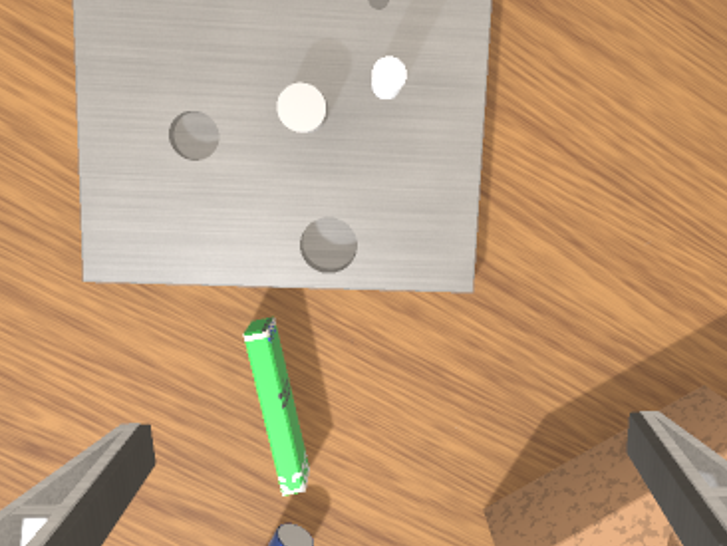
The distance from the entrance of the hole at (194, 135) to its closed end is 5mm.
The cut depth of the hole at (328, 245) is 7mm.
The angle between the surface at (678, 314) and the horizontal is 0 degrees.
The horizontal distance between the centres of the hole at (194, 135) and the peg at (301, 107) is 35mm.
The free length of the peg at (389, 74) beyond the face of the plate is 25mm.
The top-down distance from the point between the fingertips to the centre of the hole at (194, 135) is 79mm.
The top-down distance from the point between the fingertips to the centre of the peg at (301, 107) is 67mm.
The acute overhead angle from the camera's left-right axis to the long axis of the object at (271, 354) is 79 degrees.
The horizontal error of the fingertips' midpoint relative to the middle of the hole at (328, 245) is 27mm.
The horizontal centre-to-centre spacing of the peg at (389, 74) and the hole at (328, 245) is 53mm.
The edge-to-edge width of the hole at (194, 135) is 15mm.
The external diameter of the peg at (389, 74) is 9mm.
